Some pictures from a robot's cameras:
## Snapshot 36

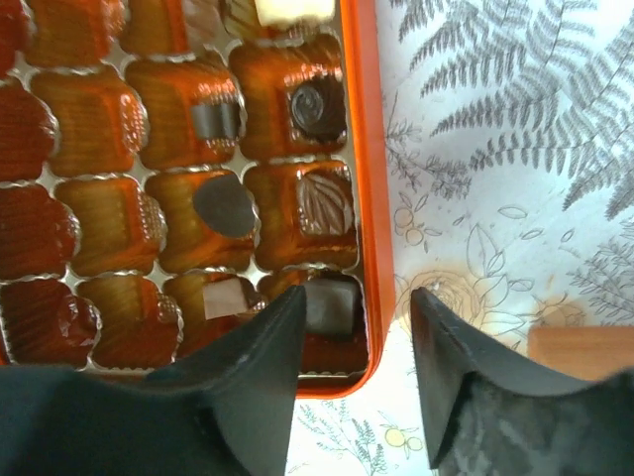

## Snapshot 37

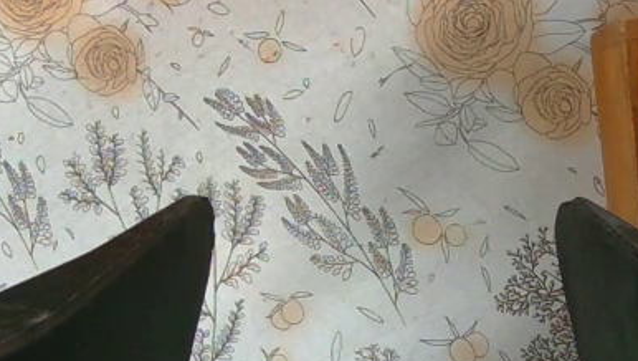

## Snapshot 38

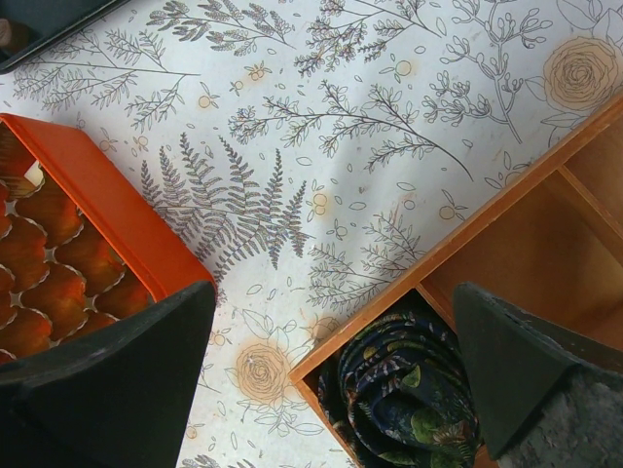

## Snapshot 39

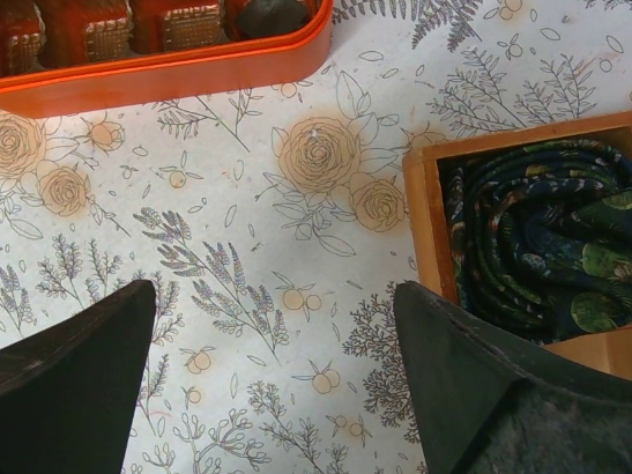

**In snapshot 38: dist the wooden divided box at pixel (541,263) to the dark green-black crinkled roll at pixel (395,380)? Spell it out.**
One hundred seven millimetres.

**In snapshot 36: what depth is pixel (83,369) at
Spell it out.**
Two hundred seven millimetres.

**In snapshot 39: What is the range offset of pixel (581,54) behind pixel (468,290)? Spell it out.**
Forty-eight millimetres.

